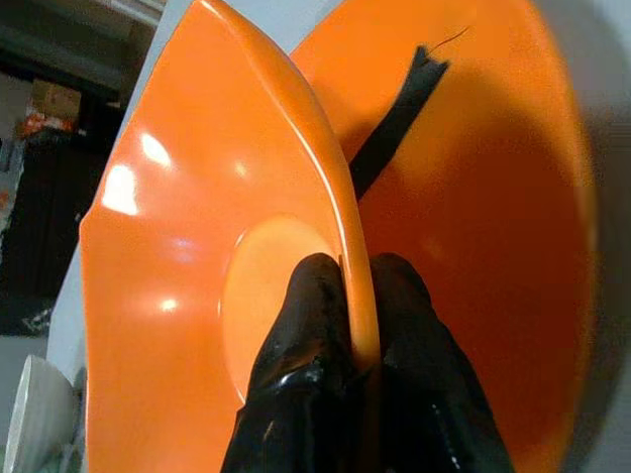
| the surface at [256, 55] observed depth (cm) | 9.0 |
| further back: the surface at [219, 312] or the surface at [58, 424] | surface at [58, 424] |
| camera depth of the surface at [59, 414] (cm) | 52.0 |
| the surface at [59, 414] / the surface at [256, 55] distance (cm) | 59.2 |
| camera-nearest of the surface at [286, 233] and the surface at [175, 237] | surface at [286, 233] |
